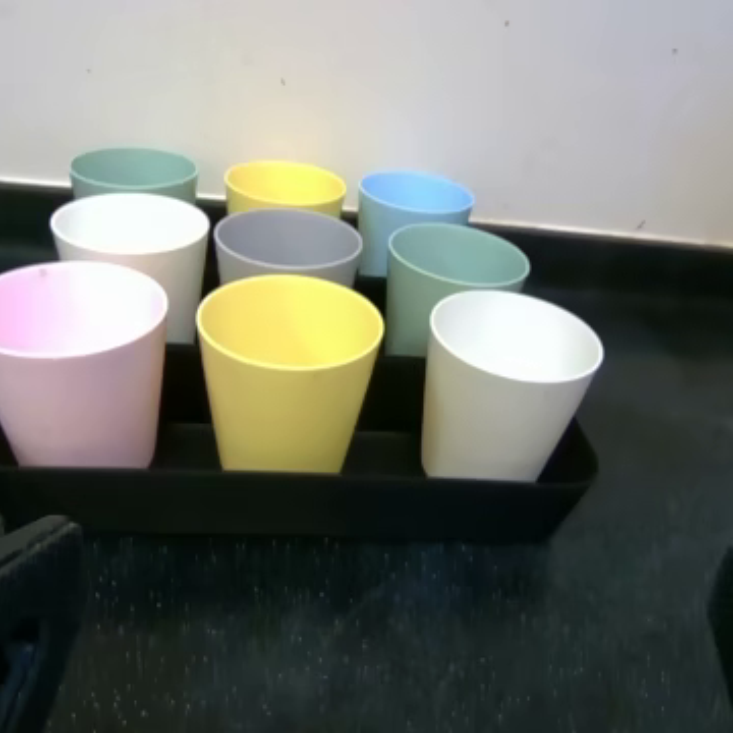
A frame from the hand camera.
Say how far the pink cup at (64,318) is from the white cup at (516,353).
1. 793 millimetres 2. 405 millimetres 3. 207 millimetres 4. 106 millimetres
3
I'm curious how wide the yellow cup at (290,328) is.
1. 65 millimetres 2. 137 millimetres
1
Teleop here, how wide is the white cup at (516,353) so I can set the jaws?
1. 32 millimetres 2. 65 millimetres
2
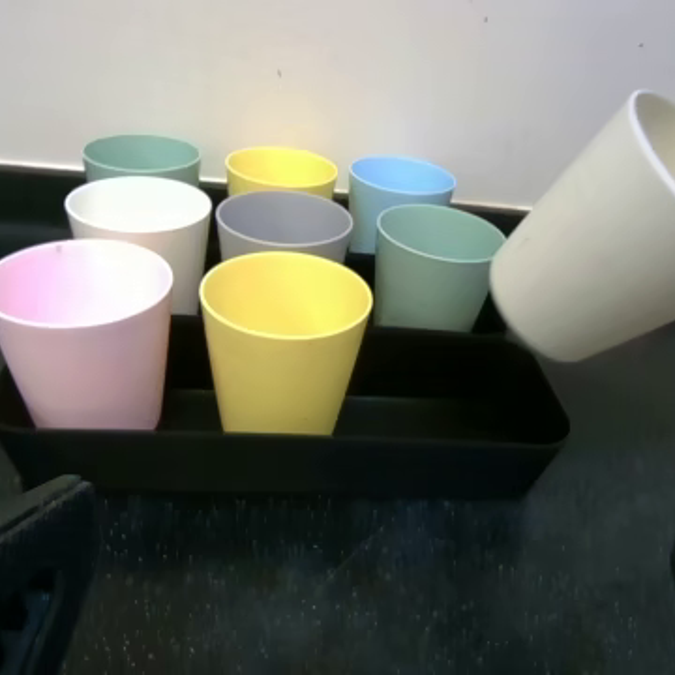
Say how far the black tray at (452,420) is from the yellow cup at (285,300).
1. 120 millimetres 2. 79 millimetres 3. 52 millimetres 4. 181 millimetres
1
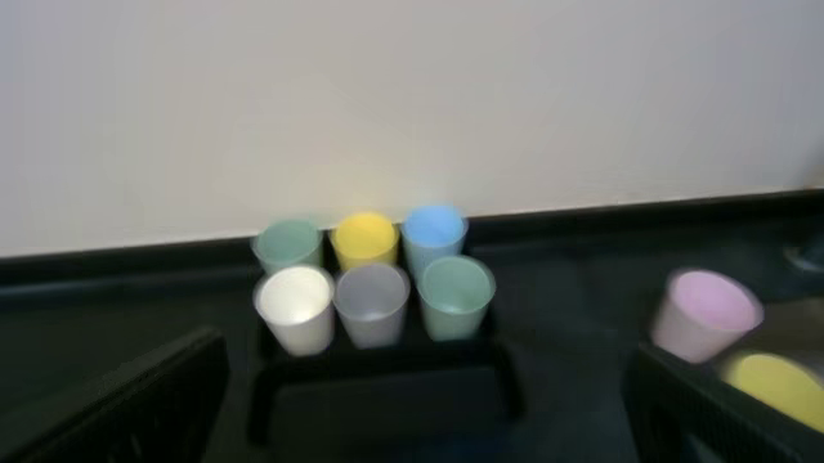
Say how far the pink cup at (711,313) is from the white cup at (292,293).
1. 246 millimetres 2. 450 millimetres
2
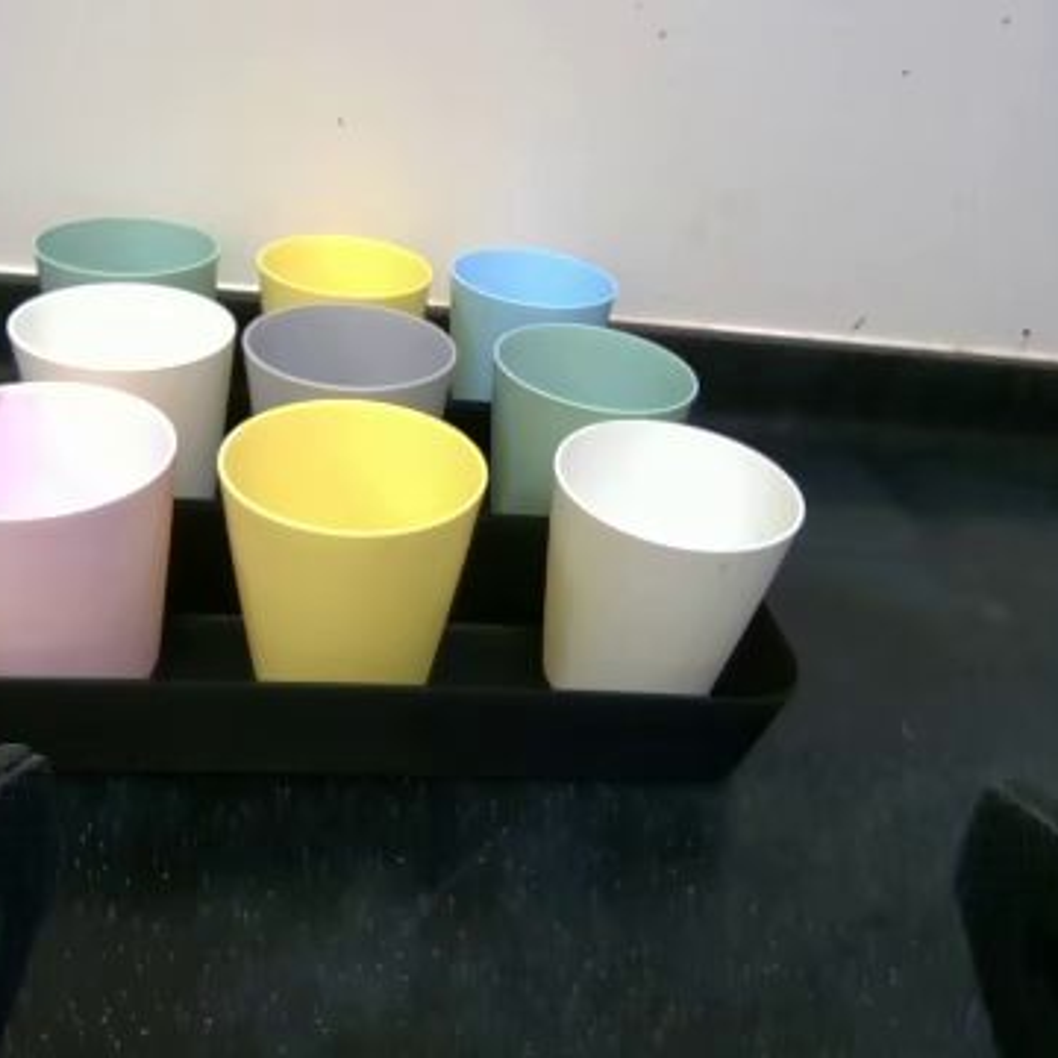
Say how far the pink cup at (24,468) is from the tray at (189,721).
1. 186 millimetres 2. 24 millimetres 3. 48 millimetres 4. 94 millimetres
4
